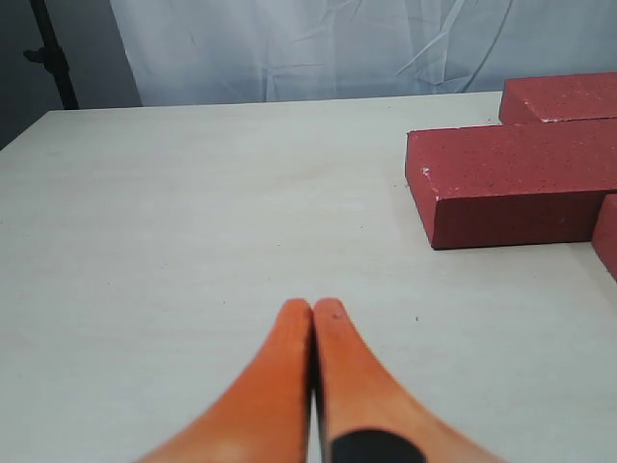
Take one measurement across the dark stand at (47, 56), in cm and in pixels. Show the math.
Physical size ≈ 4.4 cm
Edge pixels: (34, 62), (63, 51)
Size in pixels = √((63 − 34)² + (62 − 51)²) = 31 px
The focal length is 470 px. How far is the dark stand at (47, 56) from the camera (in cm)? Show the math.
Depth = focal length × physical size ÷ size in pixels = 470 × 4.4 ÷ 31 = 66.7 cm
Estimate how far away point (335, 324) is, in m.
0.100
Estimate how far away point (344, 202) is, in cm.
45.4
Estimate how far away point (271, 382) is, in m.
0.079
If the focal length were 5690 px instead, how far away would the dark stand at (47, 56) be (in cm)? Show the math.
Depth = focal length × physical size ÷ size in pixels = 5690 × 4.4 ÷ 31 = 807.6 cm
